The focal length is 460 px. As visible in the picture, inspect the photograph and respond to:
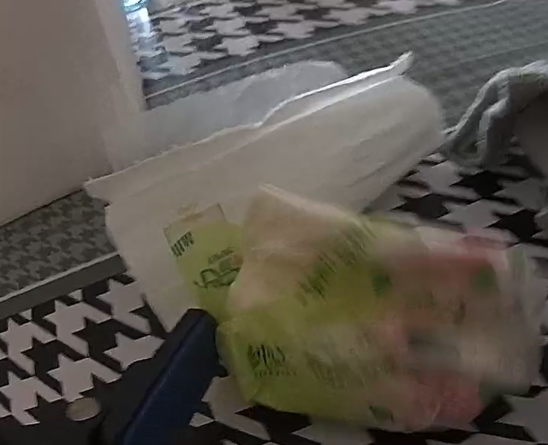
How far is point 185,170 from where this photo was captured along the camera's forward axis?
5.41 inches

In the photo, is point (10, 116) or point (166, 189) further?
point (10, 116)

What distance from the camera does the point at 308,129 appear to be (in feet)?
0.467

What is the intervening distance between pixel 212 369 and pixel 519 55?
0.219 metres

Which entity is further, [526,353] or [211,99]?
[211,99]

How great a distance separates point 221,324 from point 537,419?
0.283ft

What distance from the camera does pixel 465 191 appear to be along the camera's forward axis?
156 millimetres

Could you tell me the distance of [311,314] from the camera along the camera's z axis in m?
0.105

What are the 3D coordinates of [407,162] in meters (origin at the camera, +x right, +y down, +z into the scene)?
(0.045, -0.021, 0.151)

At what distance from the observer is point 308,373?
103 mm

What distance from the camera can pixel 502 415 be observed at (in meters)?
0.103

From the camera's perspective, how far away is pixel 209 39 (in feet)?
0.901

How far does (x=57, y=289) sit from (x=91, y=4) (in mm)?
104

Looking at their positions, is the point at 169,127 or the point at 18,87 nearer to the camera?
the point at 18,87

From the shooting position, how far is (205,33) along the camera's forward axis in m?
0.282

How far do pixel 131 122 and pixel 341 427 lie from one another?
0.467 ft

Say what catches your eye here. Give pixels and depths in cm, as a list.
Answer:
- green tissue pack (377, 323): 10.1 cm

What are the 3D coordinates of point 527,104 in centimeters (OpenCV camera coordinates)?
(7.7, -3.6, 12.2)
